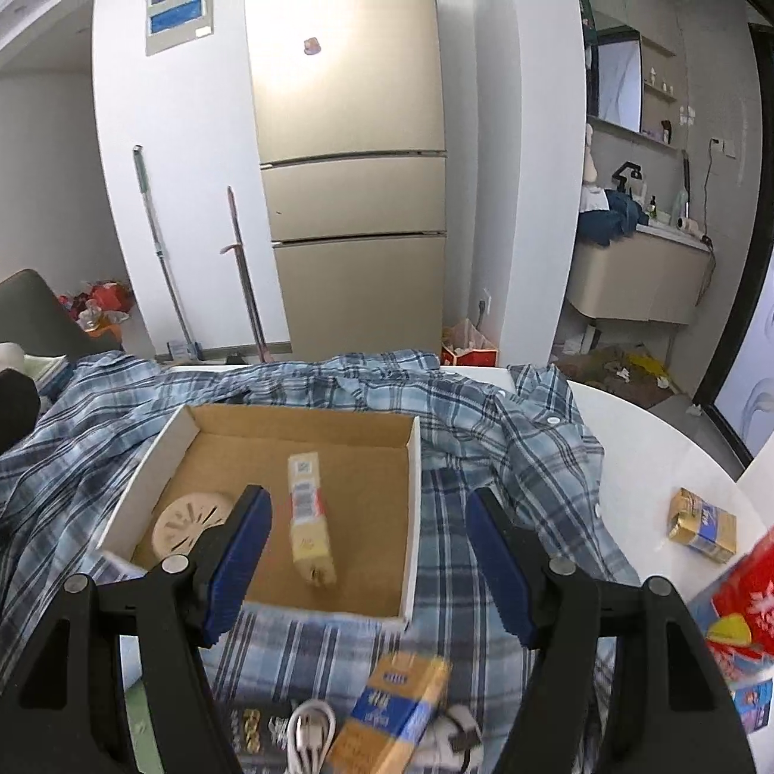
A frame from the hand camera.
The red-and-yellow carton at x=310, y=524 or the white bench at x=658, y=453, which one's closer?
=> the red-and-yellow carton
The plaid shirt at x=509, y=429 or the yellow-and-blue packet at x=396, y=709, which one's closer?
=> the yellow-and-blue packet
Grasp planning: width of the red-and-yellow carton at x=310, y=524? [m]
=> 0.023 metres
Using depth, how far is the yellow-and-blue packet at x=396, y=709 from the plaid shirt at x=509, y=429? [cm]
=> 23.6 centimetres
